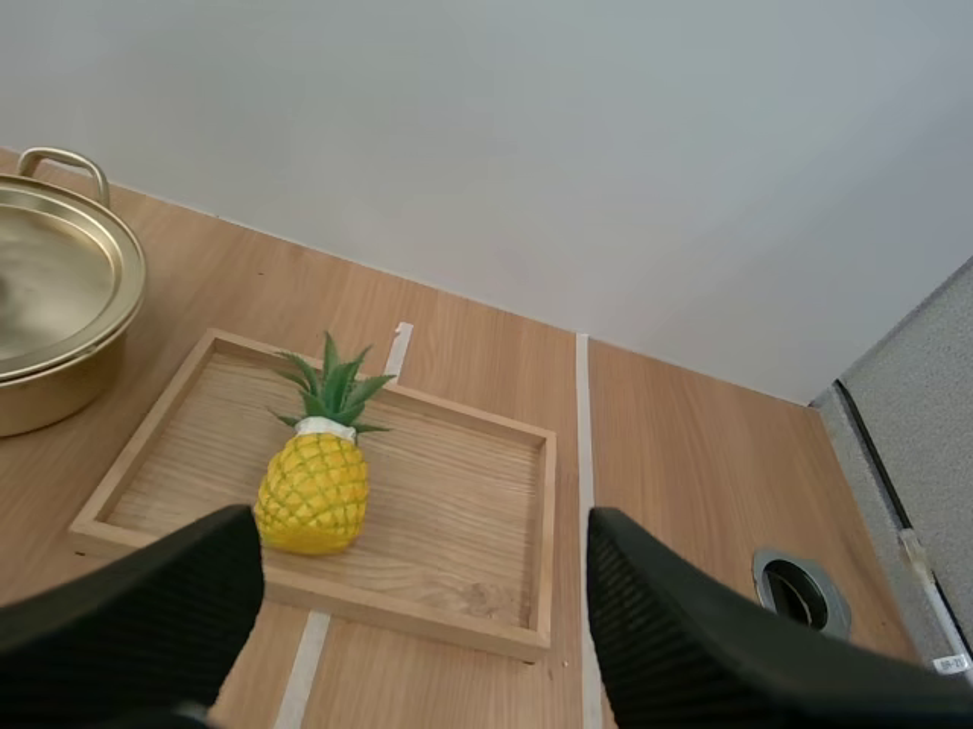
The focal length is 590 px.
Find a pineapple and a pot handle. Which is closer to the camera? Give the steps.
Pineapple: pixel (312, 497), depth ≈ 30.3 cm
Pot handle: pixel (35, 155), depth ≈ 37.3 cm
Depths: 30.3 < 37.3
Closer: pineapple
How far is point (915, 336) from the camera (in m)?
0.520
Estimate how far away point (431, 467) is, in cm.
40.5
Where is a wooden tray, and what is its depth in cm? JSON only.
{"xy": [450, 561], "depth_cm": 36.3}
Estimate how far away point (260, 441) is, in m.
0.376
